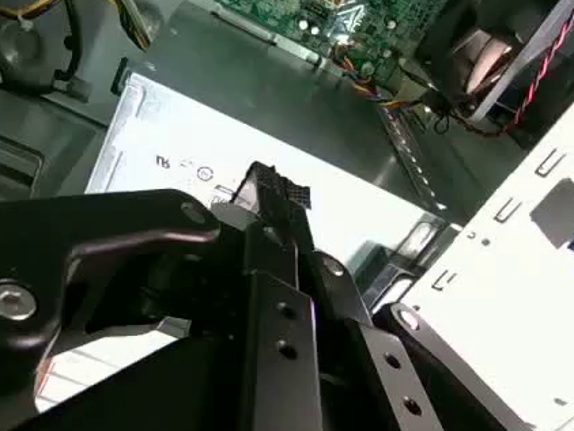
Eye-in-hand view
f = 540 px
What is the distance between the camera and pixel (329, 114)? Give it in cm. 27.2 centimetres.
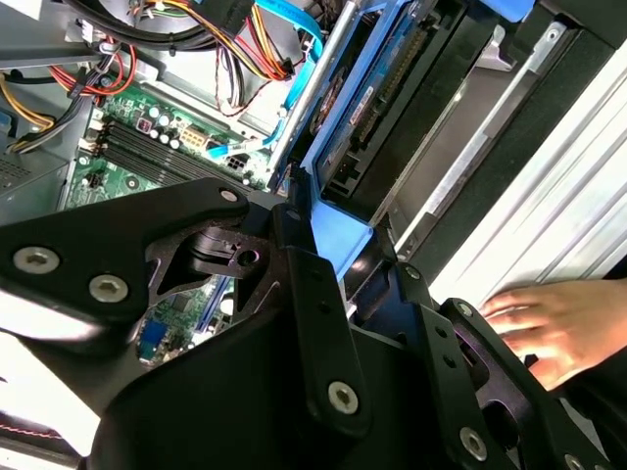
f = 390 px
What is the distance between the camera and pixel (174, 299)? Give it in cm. 40.4 centimetres.
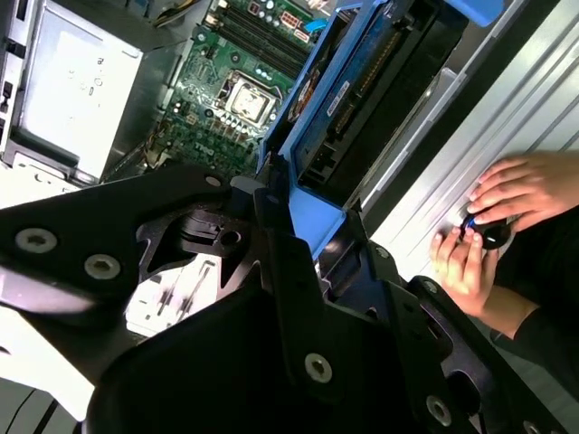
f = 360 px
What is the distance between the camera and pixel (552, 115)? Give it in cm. 47.5 centimetres.
